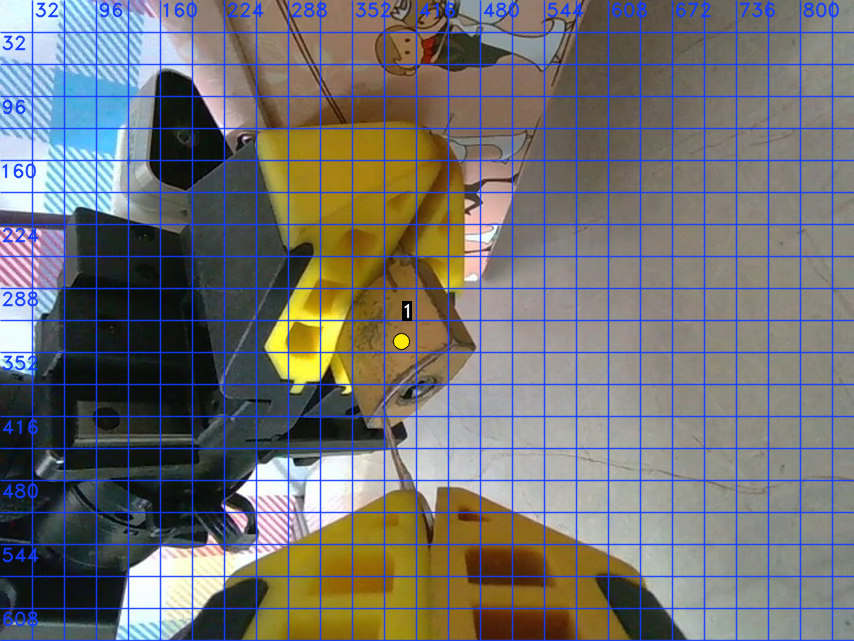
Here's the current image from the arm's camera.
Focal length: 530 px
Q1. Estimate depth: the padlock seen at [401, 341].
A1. 0.109 meters

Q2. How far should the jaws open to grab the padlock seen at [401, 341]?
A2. 0.030 meters

